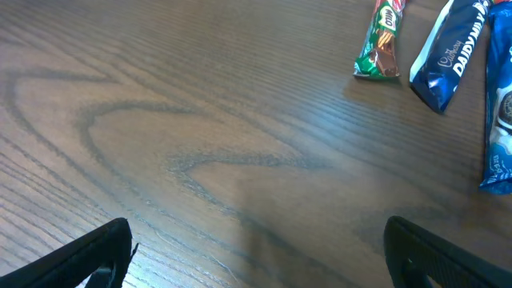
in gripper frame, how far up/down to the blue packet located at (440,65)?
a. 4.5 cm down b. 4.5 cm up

b

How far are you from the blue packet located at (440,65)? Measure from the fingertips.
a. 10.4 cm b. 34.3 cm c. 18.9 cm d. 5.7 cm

c

